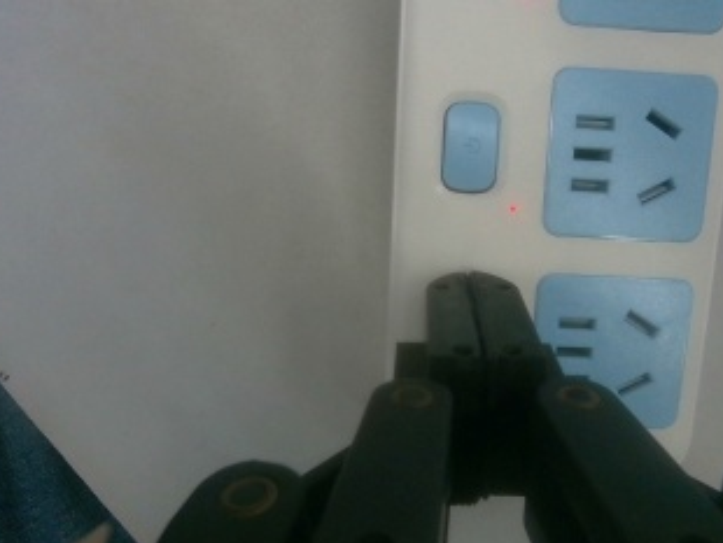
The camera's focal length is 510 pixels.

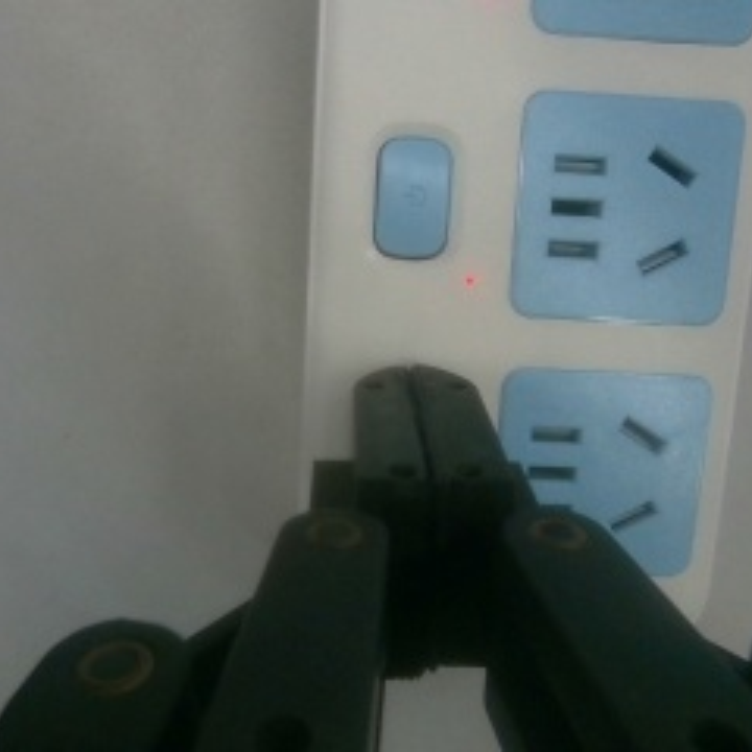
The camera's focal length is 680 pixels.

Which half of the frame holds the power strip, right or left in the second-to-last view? Right
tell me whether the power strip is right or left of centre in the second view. Right
